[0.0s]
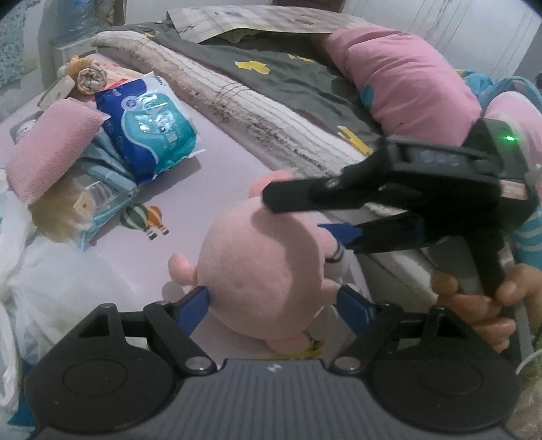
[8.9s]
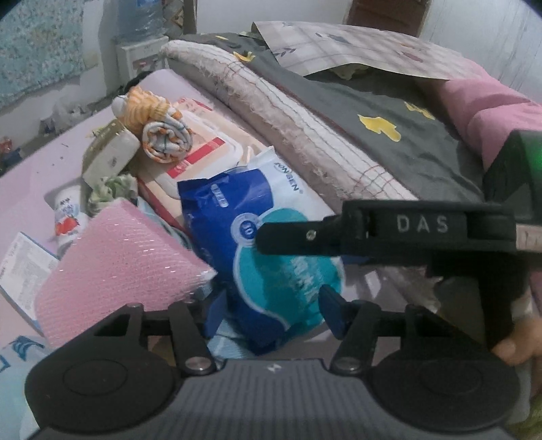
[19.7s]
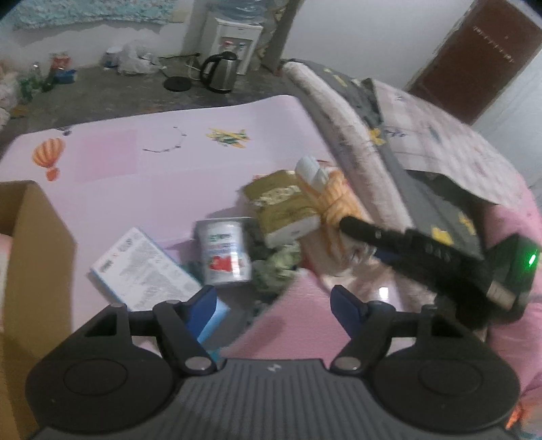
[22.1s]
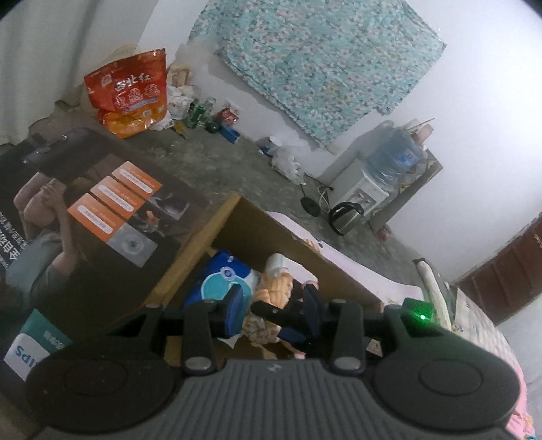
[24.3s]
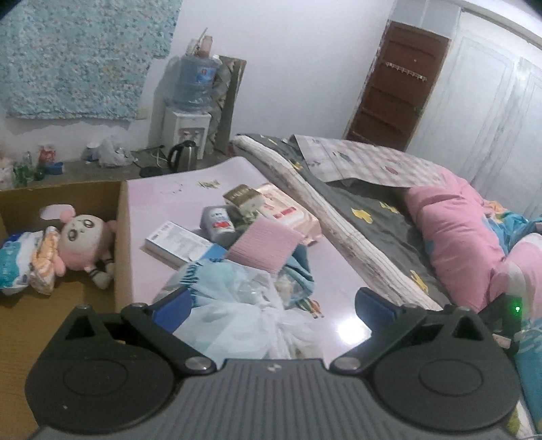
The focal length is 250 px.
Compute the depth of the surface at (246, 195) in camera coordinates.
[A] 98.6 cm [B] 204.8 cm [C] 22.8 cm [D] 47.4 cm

D

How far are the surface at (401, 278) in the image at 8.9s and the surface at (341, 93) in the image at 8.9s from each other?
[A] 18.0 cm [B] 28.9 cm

B

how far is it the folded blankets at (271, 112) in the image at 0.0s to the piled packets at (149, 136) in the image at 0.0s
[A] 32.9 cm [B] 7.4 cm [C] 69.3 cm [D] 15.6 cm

D

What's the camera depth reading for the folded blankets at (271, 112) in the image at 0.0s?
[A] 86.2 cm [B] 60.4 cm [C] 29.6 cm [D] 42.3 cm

C

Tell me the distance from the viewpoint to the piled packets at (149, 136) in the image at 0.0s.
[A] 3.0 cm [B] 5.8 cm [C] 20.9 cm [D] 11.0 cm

C

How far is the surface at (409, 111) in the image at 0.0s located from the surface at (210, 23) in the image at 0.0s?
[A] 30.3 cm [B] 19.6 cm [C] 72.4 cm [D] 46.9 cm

D

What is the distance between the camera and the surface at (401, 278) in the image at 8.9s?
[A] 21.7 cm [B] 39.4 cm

A

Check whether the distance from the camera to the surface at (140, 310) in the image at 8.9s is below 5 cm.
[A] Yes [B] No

B

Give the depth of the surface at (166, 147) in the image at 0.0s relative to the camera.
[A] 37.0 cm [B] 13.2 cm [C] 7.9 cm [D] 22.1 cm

D

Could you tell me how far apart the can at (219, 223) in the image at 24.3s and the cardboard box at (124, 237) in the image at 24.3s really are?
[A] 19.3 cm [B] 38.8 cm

A

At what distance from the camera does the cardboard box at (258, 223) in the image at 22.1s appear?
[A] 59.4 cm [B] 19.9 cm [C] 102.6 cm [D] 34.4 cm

D

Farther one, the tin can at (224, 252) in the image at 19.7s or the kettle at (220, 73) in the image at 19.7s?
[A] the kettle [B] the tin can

A

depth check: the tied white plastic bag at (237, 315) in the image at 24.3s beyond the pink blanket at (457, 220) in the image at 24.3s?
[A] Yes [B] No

B

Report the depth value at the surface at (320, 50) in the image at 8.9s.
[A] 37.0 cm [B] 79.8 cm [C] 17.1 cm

A

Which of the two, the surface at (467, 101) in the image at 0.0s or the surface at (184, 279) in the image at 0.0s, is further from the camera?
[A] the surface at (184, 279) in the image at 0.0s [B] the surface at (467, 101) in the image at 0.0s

B

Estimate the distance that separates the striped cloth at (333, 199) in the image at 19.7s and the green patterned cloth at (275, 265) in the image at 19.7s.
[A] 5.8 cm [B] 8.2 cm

B

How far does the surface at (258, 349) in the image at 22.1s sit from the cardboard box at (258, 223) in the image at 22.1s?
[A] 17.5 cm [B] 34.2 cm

A

